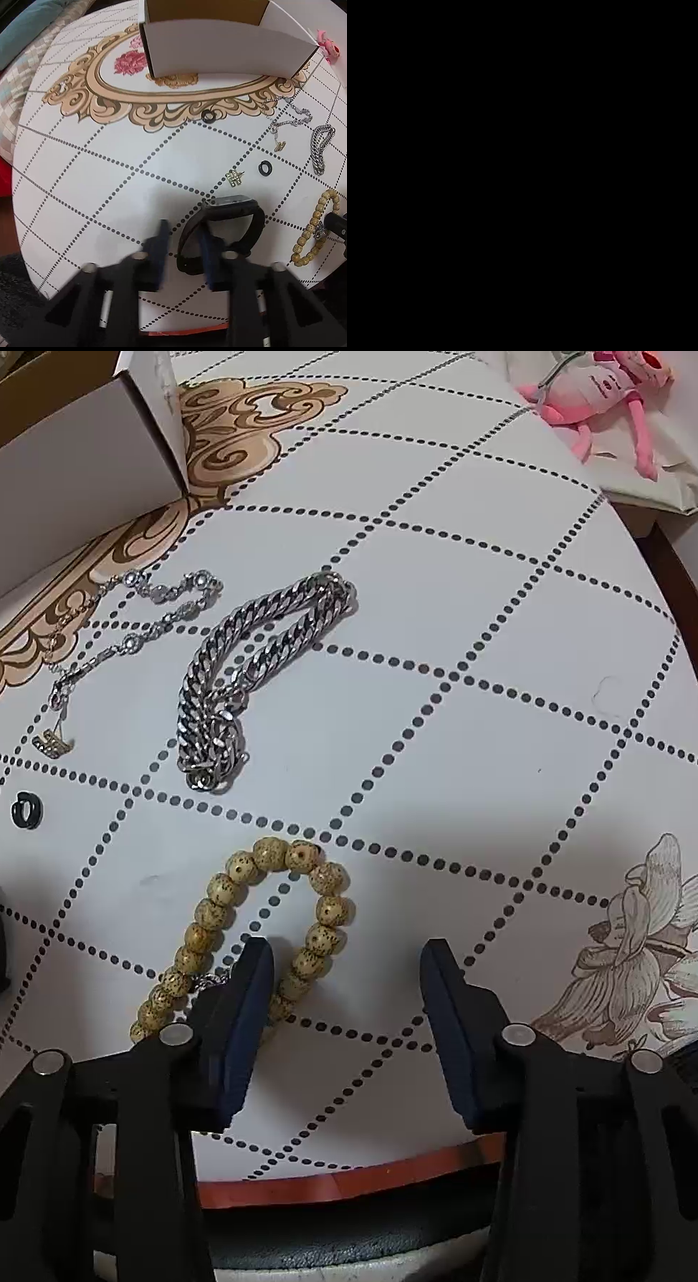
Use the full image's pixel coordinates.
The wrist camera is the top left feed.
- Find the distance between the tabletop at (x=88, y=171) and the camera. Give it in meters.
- Roughly 0.137m
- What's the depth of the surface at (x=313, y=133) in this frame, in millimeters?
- Roughly 134mm
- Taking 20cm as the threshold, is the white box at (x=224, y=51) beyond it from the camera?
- Nope
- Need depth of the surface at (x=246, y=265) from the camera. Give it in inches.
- Roughly 2.5in
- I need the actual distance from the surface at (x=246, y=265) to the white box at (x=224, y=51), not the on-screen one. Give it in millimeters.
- Roughly 166mm
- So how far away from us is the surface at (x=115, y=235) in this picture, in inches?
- Roughly 5.0in
